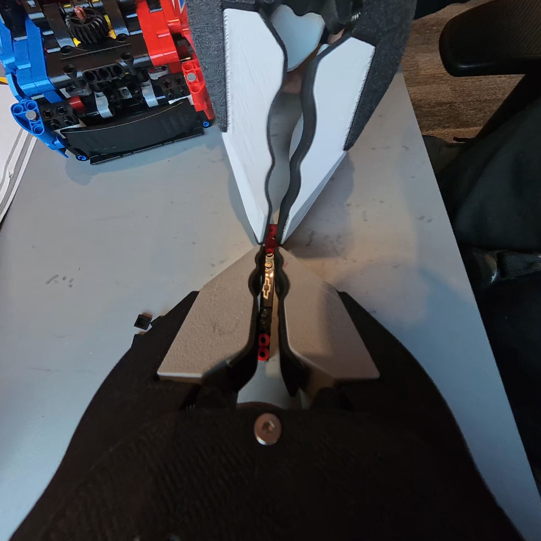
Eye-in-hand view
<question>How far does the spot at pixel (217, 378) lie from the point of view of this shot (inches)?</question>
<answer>2.6</answer>
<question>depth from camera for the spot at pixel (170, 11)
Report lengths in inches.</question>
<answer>5.6</answer>
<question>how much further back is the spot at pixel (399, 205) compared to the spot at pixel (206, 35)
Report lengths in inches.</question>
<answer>3.2</answer>
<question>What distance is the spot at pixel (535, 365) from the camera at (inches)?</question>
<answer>5.7</answer>
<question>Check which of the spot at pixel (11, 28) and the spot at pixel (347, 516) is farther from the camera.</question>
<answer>spot at pixel (11, 28)</answer>
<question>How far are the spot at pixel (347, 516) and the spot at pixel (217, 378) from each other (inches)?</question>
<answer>1.6</answer>
